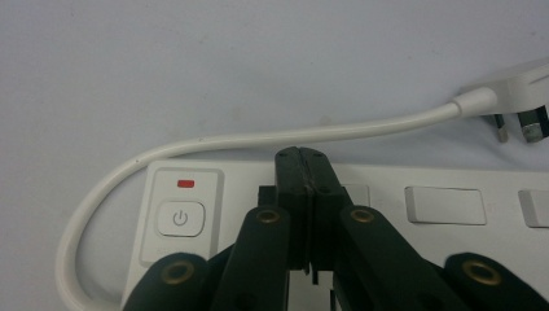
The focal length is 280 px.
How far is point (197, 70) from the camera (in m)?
0.162
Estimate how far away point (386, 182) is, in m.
0.112
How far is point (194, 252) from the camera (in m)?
0.105
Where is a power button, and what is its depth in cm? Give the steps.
Pixel: (180, 218)
Edges: (158, 218), (203, 218)
Apparent span = 203 - 158 = 45 px
Actual span ≈ 1.8 cm
Distance from the camera = focal length × actual span / apparent span = 280 × 1.8 / 45 = 11.2 cm
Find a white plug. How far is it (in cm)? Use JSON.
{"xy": [517, 97], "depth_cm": 11.8}
